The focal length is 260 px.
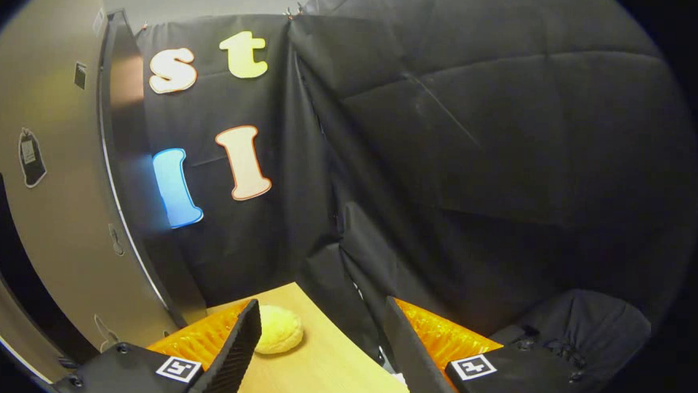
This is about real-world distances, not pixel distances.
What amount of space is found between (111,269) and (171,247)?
0.307 m

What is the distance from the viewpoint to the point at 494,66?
344 mm

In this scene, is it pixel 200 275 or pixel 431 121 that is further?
pixel 200 275

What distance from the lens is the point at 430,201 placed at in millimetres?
620

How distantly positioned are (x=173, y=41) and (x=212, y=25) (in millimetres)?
199

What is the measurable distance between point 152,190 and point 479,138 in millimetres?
698

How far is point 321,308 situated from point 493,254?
84.0cm

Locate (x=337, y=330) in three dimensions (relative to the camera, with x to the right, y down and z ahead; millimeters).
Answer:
(-23, 417, 610)

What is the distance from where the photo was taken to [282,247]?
1.022 m

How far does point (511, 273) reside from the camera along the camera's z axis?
0.469 meters

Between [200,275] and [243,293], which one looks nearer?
[200,275]

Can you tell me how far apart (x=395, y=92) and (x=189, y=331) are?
2.095 feet

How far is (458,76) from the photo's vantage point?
1.361 ft

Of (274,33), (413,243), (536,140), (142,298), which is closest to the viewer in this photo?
(142,298)

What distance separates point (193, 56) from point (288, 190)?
0.759m

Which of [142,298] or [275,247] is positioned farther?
[275,247]

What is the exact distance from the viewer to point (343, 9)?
60.1 centimetres

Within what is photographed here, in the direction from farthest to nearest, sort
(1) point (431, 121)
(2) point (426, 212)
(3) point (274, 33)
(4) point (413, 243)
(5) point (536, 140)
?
(3) point (274, 33)
(4) point (413, 243)
(2) point (426, 212)
(1) point (431, 121)
(5) point (536, 140)

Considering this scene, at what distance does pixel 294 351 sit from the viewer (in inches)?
21.54

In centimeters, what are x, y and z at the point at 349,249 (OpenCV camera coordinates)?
(0.3, 24.1, 100.7)

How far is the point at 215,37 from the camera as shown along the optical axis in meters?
0.748

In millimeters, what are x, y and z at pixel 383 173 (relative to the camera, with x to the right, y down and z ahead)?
(105, -79, 763)

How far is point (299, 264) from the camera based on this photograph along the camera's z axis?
106.2cm
